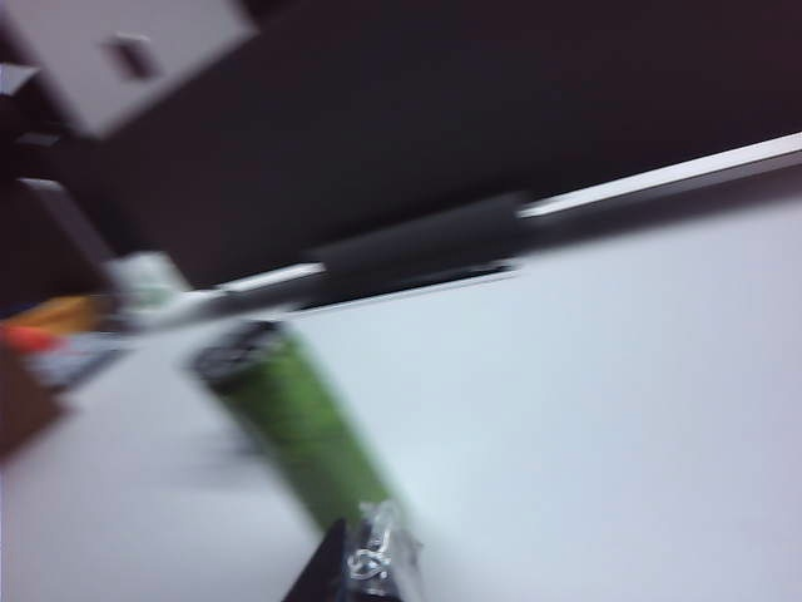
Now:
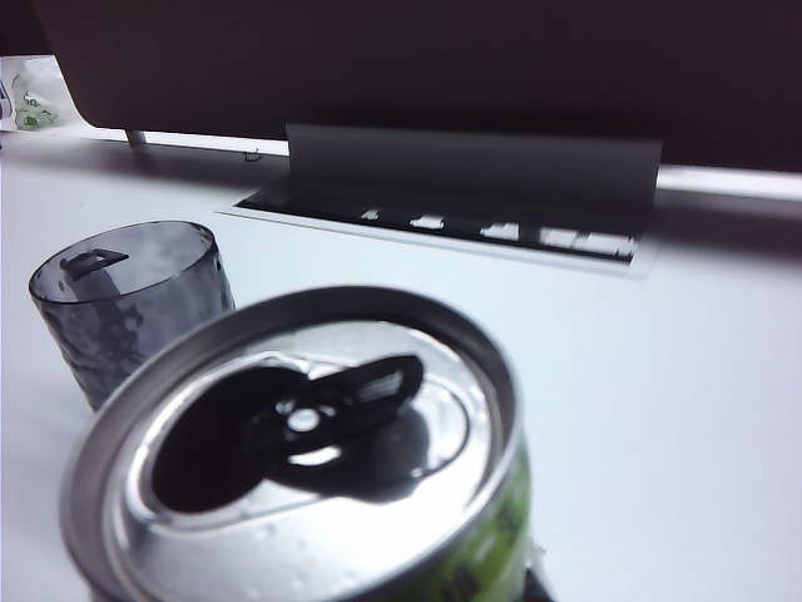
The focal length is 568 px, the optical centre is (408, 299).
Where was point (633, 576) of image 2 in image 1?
[450, 411]
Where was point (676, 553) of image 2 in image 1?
[471, 396]
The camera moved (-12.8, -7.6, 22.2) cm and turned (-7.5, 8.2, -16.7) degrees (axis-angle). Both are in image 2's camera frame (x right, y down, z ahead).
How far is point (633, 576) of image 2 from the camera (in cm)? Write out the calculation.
Same point in image 1: (450, 411)
Lens distortion: small
Without the rotation = (450, 411) rotated by (7.5, -8.2, 16.7) degrees = (347, 332)
Disparity in x = 347 - 633 = -286 px
Pixels from centre = 347 - 408 = -61 px
Depth = (focal length * move right - pixels from centre * move ahead) / disparity = (568 * (-12.8) - (-61) * 22.2) / (-286) = (-7270.4 - (-1354.2)) / (-286) = -5916.2 / (-286) = 20.7 cm
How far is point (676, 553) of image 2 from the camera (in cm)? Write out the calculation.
Same point in image 1: (471, 396)
Lens distortion: small
Without the rotation = (471, 396) rotated by (7.5, -8.2, 16.7) degrees = (371, 324)
Disparity in x = 371 - 676 = -305 px
Pixels from centre = 371 - 408 = -37 px
Depth = (focal length * move right - pixels from centre * move ahead) / disparity = (568 * (-12.8) - (-37) * 22.2) / (-305) = (-7270.4 - (-821.4)) / (-305) = -6449 / (-305) = 21.1 cm
